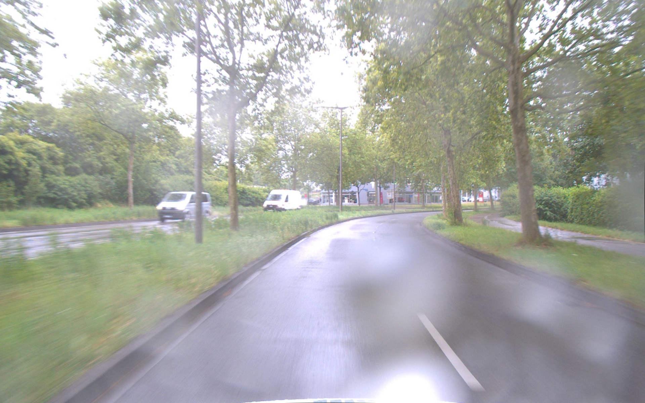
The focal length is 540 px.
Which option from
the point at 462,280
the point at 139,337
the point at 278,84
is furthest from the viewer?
the point at 278,84

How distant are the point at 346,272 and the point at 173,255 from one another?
369cm

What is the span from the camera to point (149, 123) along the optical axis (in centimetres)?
3504

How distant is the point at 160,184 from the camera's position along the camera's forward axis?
53.6 meters

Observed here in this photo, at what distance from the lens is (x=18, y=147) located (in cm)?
4005

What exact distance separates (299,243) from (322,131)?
51713 mm

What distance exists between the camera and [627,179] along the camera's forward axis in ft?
97.2

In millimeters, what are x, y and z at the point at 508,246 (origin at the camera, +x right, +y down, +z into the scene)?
(5744, 1459, 17290)

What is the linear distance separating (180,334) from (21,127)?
48.0 metres

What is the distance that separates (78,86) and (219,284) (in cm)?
3273

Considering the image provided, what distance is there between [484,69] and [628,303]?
13.5m

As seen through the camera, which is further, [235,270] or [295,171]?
[295,171]

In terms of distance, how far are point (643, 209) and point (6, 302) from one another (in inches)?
1136

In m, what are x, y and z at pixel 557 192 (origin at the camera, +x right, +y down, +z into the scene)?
(18.63, -0.44, 44.08)

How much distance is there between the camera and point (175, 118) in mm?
39537

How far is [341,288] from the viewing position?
9.65 metres

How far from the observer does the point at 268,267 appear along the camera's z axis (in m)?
12.5

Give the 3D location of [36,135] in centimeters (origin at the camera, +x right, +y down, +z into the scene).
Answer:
(-2551, -527, 4754)

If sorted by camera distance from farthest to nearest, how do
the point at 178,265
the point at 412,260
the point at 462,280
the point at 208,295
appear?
the point at 412,260 > the point at 462,280 > the point at 178,265 > the point at 208,295

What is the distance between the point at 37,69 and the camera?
20.5 m

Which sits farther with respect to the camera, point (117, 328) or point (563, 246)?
point (563, 246)

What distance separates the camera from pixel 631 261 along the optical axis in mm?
12745

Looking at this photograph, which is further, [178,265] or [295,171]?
[295,171]
